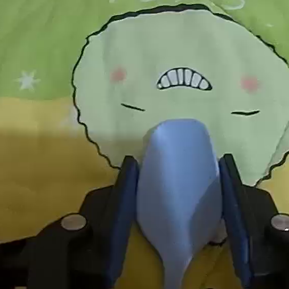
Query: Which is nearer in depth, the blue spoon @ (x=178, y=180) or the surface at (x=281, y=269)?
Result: The surface at (x=281, y=269).
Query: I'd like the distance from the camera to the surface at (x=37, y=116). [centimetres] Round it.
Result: 15cm.
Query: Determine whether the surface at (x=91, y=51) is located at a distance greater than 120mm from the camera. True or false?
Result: True.
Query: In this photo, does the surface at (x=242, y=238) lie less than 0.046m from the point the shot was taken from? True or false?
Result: False.
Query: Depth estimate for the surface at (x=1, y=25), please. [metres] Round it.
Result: 0.19m.
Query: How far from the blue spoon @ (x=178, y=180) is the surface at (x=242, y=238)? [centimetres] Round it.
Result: 4cm.
